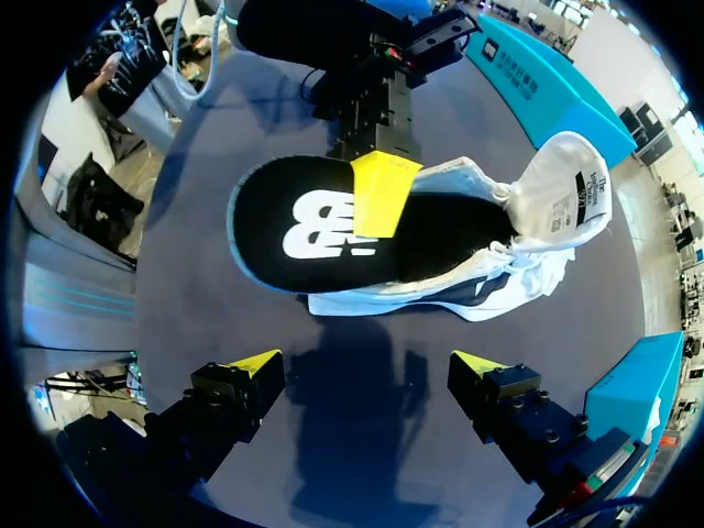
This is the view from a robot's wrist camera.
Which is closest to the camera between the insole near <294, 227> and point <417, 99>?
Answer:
the insole near <294, 227>
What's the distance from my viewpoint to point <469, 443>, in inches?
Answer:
approx. 7.3 inches
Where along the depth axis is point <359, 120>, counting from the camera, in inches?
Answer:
approx. 3.8 inches
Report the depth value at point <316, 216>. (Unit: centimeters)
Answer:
approx. 8.8 centimeters
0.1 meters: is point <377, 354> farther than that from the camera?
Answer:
yes
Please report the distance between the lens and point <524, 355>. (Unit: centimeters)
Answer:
approx. 20.8 centimeters
